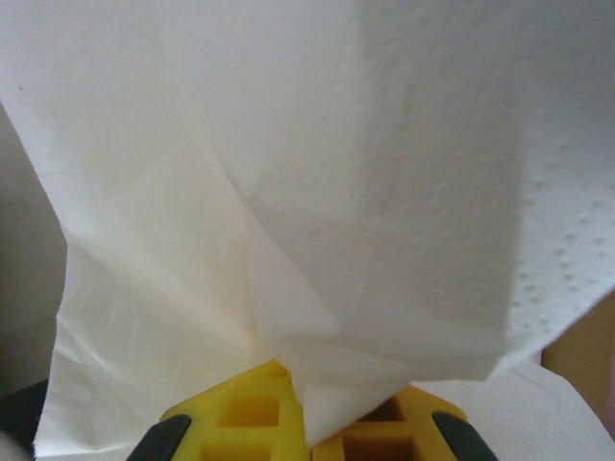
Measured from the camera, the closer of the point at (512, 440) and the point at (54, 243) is the point at (512, 440).
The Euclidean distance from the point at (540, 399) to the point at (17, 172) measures 33 centimetres.
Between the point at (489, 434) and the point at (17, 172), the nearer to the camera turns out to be the point at (489, 434).
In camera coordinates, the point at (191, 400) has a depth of 7 centimetres.
